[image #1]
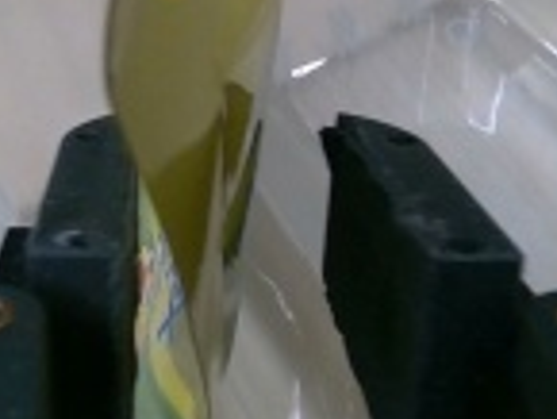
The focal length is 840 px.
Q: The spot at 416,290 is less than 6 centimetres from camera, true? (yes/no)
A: No
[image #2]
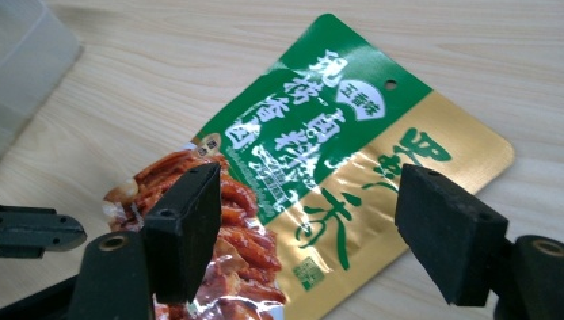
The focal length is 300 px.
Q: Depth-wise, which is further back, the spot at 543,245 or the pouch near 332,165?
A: the pouch near 332,165
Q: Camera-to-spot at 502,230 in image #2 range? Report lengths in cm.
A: Looks like 6.4 centimetres.
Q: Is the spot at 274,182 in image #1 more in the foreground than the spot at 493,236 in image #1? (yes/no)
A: No
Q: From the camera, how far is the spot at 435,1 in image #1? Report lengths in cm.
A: That's 29.4 centimetres.
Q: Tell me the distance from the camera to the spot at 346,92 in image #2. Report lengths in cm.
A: It's 20.0 centimetres away.
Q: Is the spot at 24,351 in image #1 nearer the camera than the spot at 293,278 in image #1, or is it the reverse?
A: Pretty sure it's the spot at 24,351 in image #1.
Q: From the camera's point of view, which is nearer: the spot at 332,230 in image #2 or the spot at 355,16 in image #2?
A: The spot at 332,230 in image #2.
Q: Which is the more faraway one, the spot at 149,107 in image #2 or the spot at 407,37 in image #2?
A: The spot at 149,107 in image #2, by depth.
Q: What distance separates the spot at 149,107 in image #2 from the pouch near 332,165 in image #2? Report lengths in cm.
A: About 18.2 centimetres.
